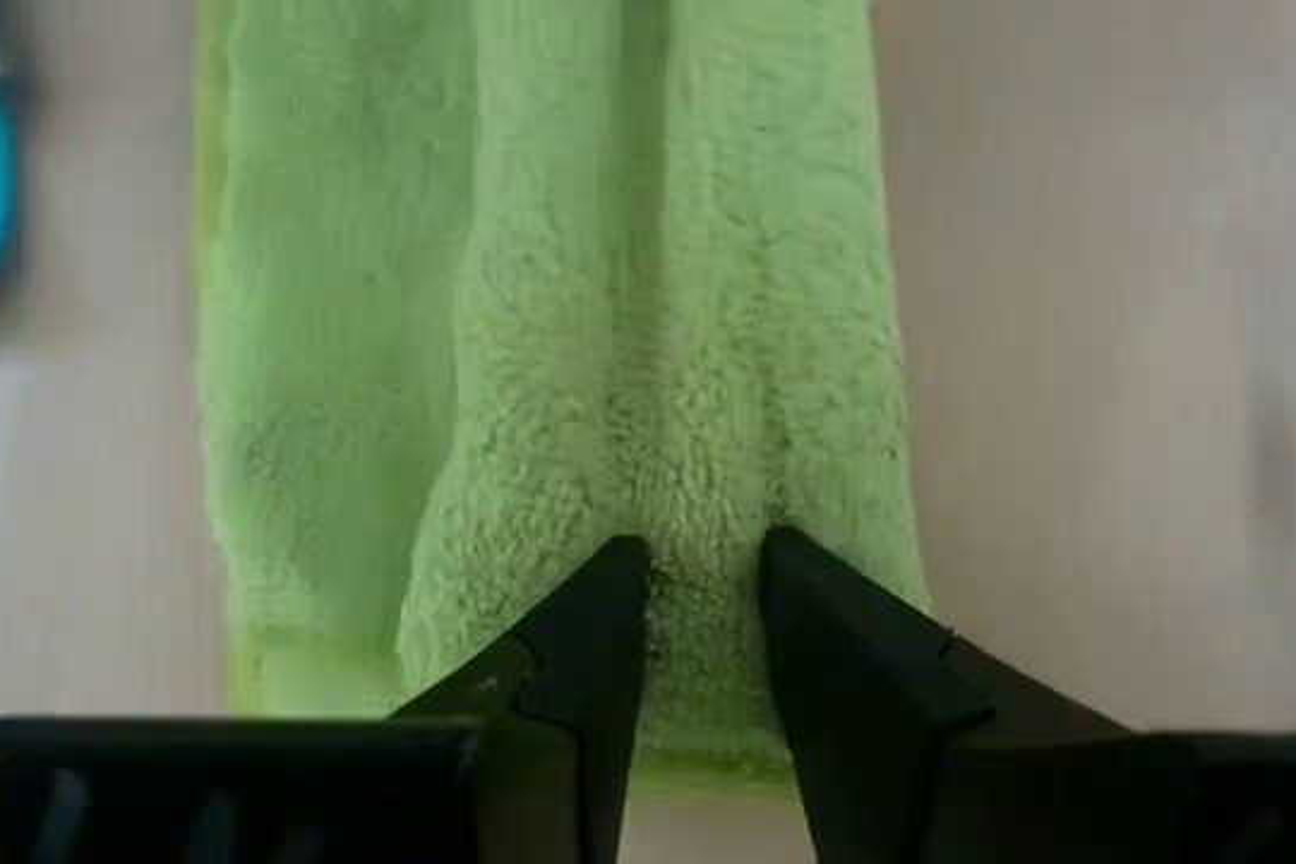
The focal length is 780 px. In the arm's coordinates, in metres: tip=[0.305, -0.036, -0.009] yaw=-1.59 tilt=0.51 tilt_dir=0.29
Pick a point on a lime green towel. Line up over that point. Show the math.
Lime green towel: at (702, 541)
Where the gripper would land: (710, 576)
Error right in the picture ≈ -0.001 m
Error up in the picture ≈ 0.005 m
Picture right, in the arm's axes = (cos(yaw), sin(yaw)) = (cos(-1.59), sin(-1.59)) = (-0.019, -1.000)
Picture up, in the arm's axes = (-sin(yaw), cos(yaw)) = (1.000, -0.019)
Move = error right × picture right + error up × picture up = -0.001 × (-0.019, -1.000) + 0.005 × (1.000, -0.019) = (0.005, 0.001) m
Goal = tip + move = (0.305, -0.036) + (0.005, 0.001) = (0.310, -0.035) m
Distance to move = √(0.005² + 0.001²) = 0.005 m
Lined up already (within 0.02 m)? 0.005 < 0.02, so yes
